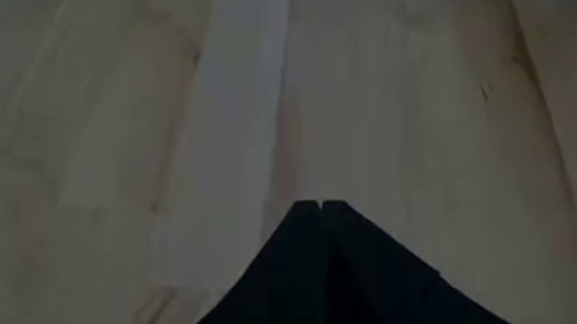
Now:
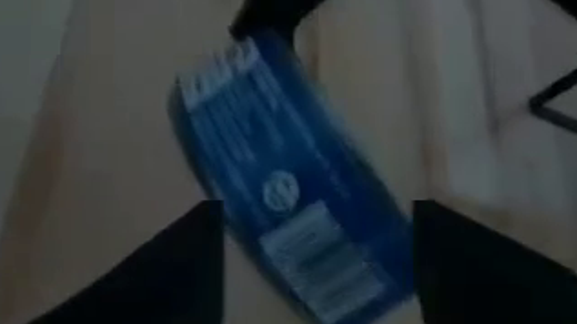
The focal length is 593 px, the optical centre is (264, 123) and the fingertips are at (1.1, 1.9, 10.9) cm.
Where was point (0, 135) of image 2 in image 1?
[242, 162]
